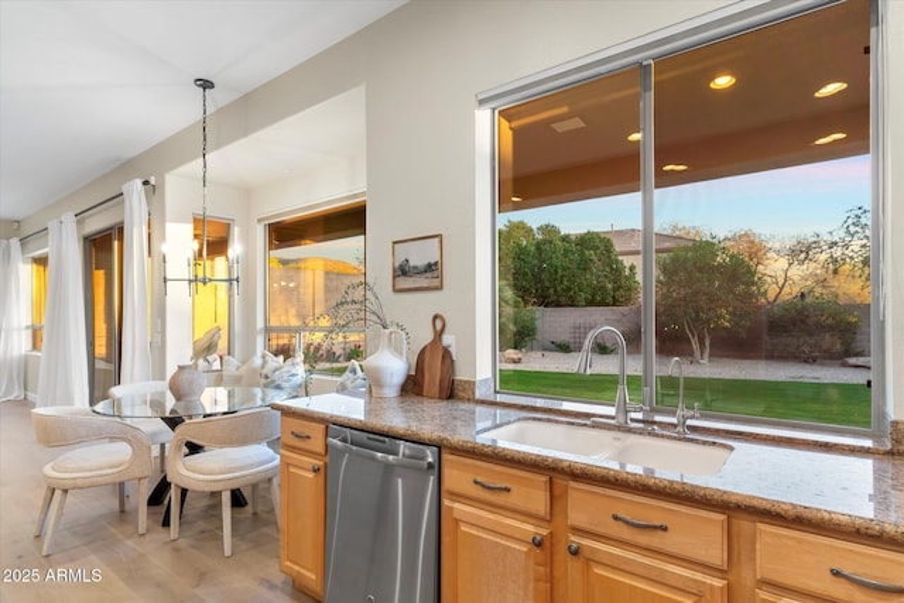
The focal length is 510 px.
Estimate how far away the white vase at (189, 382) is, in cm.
339.3
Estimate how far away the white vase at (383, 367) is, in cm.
252.7
